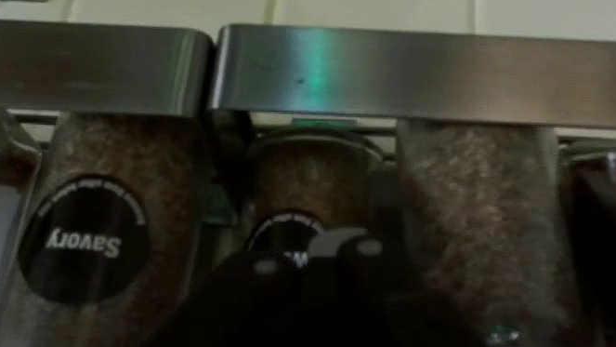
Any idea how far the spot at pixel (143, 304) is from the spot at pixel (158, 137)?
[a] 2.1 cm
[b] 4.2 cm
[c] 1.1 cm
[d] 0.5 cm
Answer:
b
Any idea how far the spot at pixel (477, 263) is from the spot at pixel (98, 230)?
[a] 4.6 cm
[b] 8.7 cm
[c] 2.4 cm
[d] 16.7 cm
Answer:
b
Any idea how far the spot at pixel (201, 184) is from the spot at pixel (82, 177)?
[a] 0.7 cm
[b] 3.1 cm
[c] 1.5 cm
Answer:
b
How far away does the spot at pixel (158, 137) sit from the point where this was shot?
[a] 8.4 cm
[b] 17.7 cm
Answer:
b
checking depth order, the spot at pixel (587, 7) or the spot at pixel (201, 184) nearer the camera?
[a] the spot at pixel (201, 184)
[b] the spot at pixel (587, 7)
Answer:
a
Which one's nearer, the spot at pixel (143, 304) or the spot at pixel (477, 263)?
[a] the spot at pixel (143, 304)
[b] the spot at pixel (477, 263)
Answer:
b
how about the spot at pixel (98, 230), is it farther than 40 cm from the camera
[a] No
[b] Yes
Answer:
a
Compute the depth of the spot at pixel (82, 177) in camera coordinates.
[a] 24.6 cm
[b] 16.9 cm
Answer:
b
